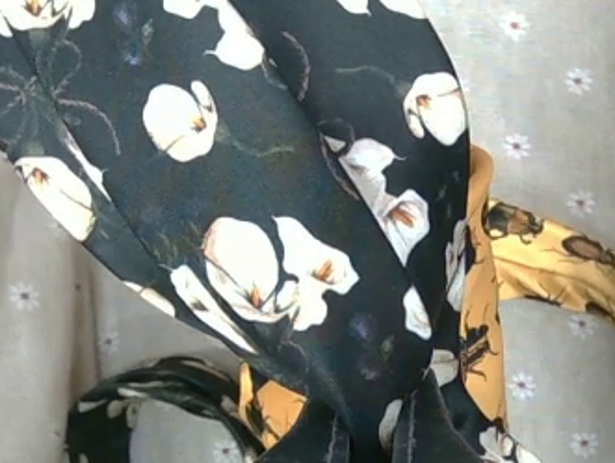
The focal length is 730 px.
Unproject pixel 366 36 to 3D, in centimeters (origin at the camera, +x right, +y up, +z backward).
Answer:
(1.0, 3.2, -12.4)

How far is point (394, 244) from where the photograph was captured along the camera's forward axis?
12.0 centimetres

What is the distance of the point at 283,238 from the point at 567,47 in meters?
0.214

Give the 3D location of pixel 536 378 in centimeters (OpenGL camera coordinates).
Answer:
(9.0, -5.8, -27.7)

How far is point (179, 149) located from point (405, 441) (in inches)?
2.20

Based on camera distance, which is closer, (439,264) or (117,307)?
(439,264)

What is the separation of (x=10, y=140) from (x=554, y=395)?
22.1cm

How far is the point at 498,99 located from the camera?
0.288m

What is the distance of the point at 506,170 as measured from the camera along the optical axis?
285mm

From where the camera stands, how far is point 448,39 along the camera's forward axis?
11.55 inches

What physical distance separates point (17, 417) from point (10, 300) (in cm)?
3.8

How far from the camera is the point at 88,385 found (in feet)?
0.964

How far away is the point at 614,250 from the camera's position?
0.272 metres

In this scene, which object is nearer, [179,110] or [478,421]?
[179,110]

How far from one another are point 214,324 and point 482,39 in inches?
8.27

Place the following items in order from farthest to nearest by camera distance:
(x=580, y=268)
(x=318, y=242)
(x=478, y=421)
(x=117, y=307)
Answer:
(x=117, y=307) → (x=580, y=268) → (x=478, y=421) → (x=318, y=242)

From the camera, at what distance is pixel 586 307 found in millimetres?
271

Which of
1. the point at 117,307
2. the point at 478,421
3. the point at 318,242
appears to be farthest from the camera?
the point at 117,307

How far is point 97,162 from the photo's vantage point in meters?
0.121

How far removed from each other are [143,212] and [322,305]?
0.104 feet

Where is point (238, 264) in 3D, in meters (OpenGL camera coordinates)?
(-0.010, -0.005, -0.114)

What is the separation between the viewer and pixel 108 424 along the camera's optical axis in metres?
0.281

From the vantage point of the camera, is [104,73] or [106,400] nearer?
[104,73]
